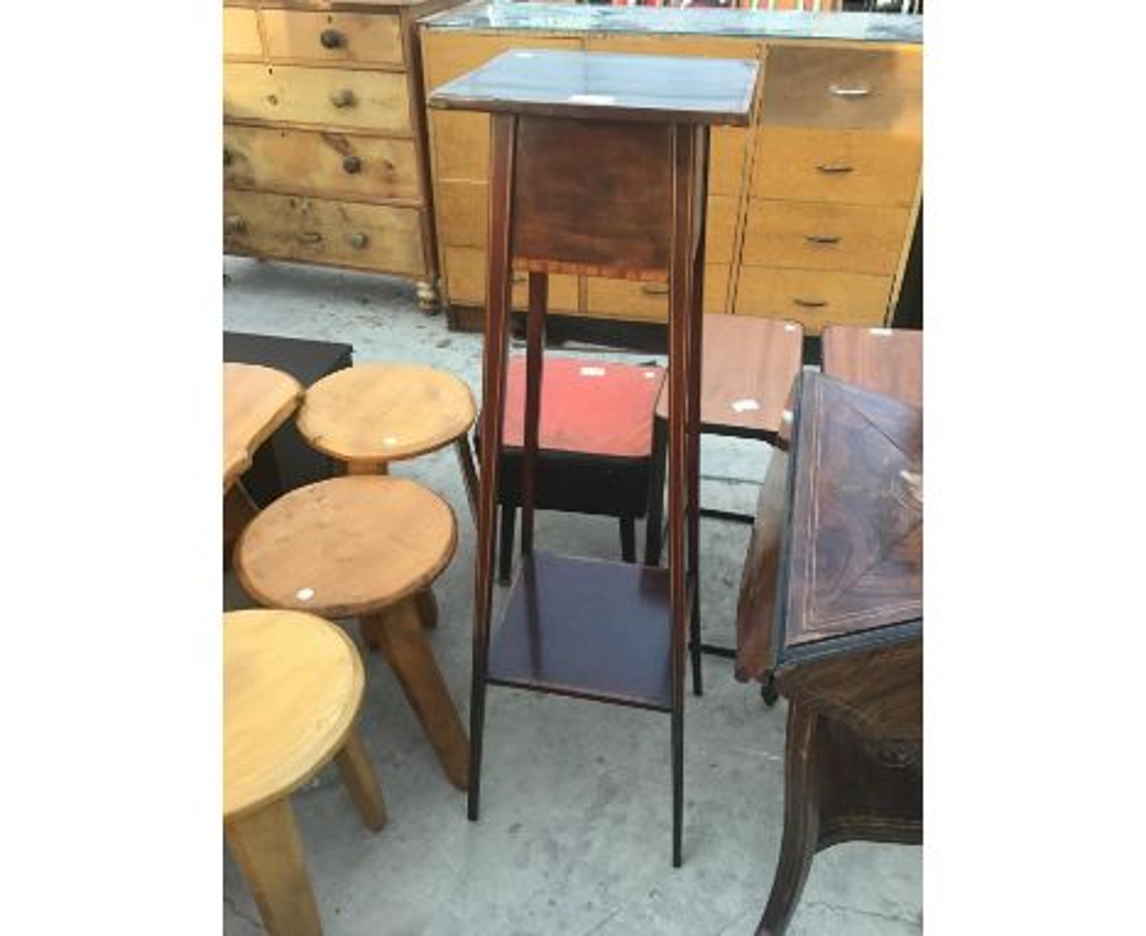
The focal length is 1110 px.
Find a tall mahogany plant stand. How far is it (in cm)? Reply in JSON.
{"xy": [591, 219], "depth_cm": 118.3}
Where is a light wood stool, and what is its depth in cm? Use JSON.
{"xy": [366, 579], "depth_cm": 151.9}
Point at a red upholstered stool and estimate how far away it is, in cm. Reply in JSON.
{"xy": [584, 447], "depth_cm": 184.0}
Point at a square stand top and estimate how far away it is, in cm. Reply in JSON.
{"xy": [606, 86], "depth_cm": 117.7}
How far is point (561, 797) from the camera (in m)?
1.692
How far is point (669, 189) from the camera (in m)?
1.154
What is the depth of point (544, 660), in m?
1.497
